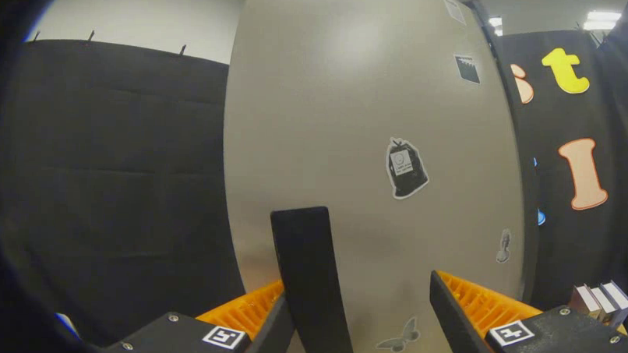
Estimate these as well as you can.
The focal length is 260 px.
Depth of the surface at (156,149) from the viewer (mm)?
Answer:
884 mm
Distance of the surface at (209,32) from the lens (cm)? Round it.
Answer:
151 cm
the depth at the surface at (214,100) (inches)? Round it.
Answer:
44 in
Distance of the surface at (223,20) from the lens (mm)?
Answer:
1605 mm
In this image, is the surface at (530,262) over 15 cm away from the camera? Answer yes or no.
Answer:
yes
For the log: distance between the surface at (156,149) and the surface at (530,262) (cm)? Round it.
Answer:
116 cm
